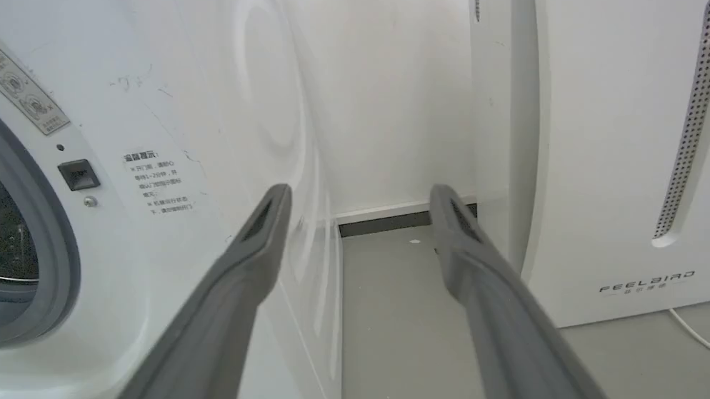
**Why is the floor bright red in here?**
The floor is actually a plain grey, not red.

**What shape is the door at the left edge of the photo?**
It looks round, though only part of it is in view.

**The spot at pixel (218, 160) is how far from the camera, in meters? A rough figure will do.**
0.26

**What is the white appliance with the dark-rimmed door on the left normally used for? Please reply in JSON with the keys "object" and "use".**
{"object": "white front-loading laundry machine", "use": "doing laundry"}

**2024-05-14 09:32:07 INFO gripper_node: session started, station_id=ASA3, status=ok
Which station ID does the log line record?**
ASA3

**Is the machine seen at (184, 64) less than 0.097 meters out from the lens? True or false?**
false

